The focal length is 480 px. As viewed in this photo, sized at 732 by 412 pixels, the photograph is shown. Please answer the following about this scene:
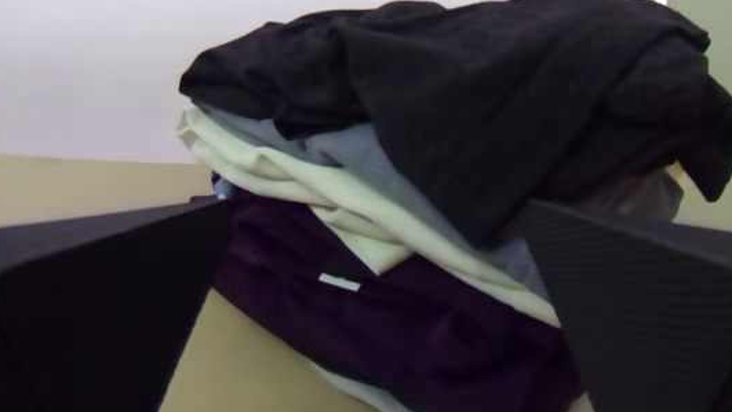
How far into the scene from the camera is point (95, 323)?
0.062m

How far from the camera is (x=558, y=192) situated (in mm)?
156

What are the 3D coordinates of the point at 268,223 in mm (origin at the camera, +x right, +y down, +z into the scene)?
(-57, 12, 275)

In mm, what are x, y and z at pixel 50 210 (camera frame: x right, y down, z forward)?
(-322, 24, 411)

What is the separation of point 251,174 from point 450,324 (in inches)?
6.21

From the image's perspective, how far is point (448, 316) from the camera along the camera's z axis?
199 mm

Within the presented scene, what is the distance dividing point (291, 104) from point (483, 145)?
0.127 meters

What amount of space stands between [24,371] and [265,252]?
0.778 feet

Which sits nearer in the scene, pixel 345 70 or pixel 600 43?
pixel 600 43

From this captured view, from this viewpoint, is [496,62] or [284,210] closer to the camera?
[496,62]

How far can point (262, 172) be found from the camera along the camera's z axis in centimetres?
27.7

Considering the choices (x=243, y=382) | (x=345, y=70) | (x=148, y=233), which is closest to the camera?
(x=148, y=233)

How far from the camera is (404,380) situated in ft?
0.684

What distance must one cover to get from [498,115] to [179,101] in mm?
577

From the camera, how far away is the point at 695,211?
0.536 metres

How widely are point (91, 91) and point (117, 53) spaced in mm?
77

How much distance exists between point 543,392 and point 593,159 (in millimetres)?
96

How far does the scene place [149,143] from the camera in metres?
0.654

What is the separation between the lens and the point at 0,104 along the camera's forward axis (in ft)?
2.015

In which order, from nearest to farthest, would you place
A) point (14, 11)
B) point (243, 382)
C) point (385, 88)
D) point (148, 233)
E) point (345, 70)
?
point (148, 233) → point (385, 88) → point (345, 70) → point (243, 382) → point (14, 11)

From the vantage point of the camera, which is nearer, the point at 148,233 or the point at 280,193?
the point at 148,233

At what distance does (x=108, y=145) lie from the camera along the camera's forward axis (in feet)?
2.135

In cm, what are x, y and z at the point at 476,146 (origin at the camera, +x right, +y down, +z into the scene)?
(3.9, -2.0, 16.4)
